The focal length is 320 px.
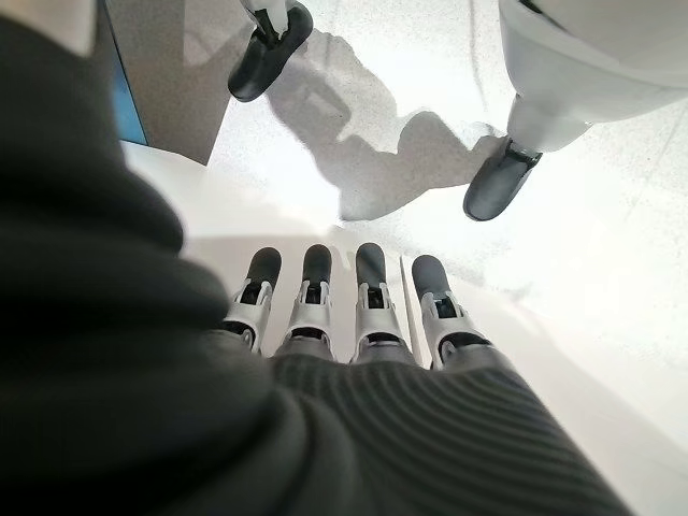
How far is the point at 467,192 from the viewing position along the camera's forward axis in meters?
0.50

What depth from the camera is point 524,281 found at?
1.638ft

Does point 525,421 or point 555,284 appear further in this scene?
point 555,284

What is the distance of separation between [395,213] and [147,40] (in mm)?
576

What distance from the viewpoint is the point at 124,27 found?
0.62 meters

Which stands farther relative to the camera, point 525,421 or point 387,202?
point 387,202

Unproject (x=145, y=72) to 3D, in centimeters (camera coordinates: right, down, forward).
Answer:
(-32.8, -35.9, 61.7)

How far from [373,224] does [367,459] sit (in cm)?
50.9

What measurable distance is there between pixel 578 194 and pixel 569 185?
0.062 ft

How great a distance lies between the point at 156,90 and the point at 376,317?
69.6 cm

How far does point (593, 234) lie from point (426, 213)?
24.4 centimetres

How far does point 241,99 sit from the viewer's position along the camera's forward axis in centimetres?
55.9

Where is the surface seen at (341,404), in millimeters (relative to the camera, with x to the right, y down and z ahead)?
(5, 28, 61)

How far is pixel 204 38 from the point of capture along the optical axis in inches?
22.92

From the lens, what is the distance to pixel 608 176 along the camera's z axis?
18.21 inches

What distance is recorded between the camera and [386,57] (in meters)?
0.52

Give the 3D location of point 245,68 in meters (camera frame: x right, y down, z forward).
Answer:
(-0.116, -0.318, 0.534)

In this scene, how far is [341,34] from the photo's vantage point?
52.9 cm

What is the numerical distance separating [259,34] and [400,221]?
378mm

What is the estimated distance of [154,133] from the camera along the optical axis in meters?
0.62
